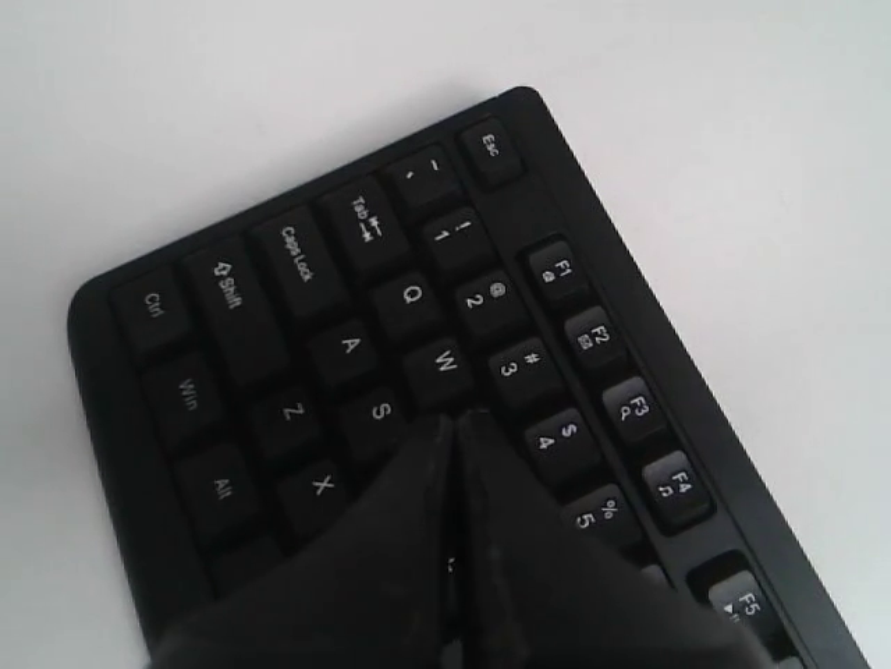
Query: End effector frame, image vertical: up or down toward the keyboard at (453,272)?
Result: up
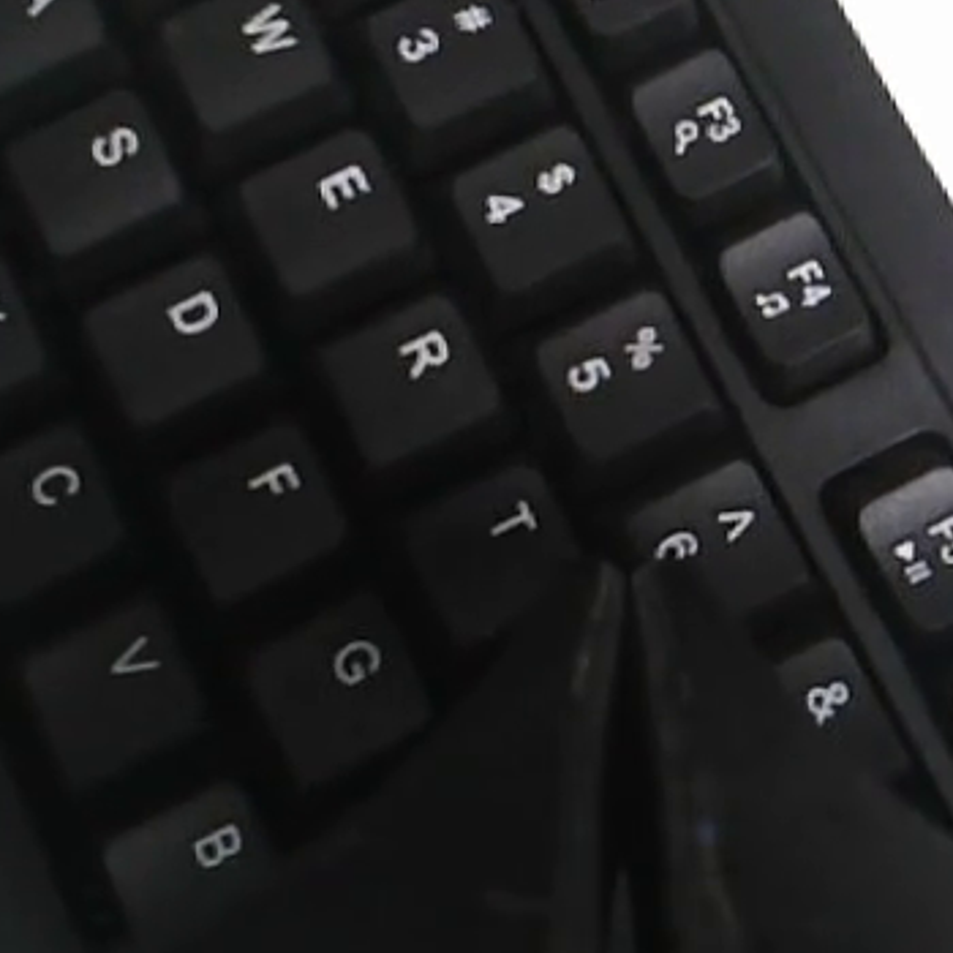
Query: End effector frame, image vertical: up or down toward the keyboard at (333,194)?
Result: up
